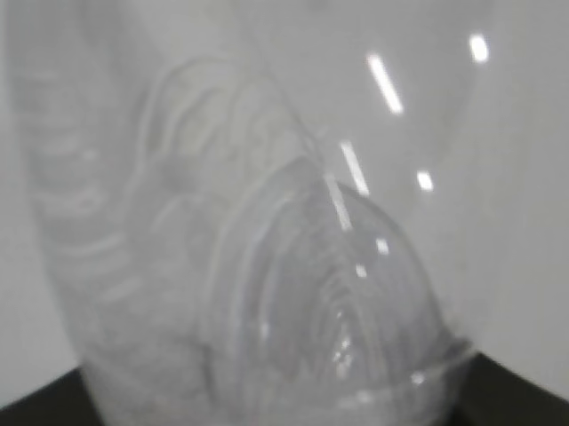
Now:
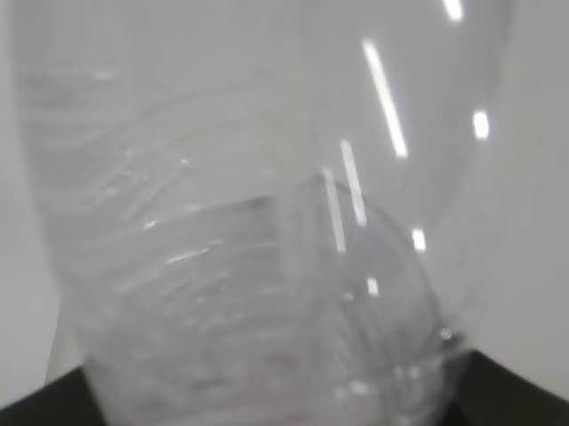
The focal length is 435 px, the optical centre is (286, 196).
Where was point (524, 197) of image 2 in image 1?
out of view
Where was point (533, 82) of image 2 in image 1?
out of view
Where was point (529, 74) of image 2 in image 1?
out of view
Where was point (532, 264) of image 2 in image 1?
out of view
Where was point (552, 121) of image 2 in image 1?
out of view
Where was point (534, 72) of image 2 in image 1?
out of view
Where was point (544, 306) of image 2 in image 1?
out of view
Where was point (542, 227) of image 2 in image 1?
out of view
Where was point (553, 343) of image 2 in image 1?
out of view
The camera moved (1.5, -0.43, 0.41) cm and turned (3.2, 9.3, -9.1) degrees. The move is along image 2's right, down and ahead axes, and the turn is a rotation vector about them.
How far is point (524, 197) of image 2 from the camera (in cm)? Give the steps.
In image 1: out of view, so can't triangulate
Estimated depth ≈ 33.5 cm
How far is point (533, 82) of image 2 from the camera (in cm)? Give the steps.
In image 1: out of view, so can't triangulate
Estimated depth ≈ 34.8 cm
